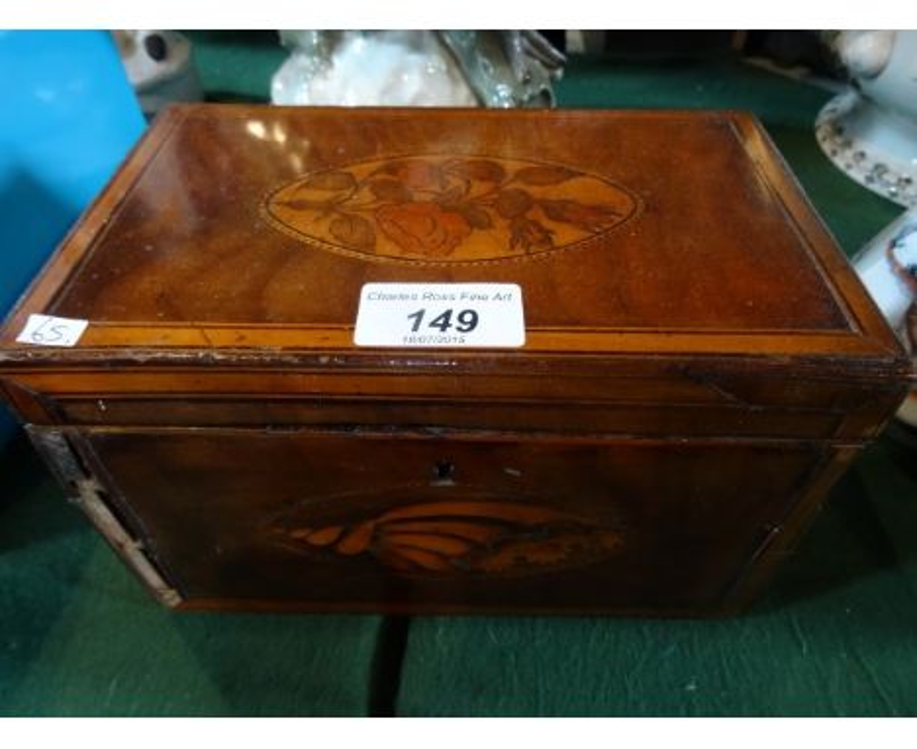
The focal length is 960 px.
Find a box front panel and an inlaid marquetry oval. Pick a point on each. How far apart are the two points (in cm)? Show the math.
Box front panel: at (447, 518), depth ≈ 24.5 cm
Inlaid marquetry oval: at (449, 210), depth ≈ 25.1 cm
Gap in the image plane ≈ 8.0 cm
Depth gap = 25.1 − 24.5 = 0.6 cm
Distance = √(gap in the image plane² + depth gap²) = √(8.0² + 0.6²) = 8.0 cm
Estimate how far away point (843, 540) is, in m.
0.304
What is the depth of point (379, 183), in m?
0.262
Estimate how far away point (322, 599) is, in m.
0.278
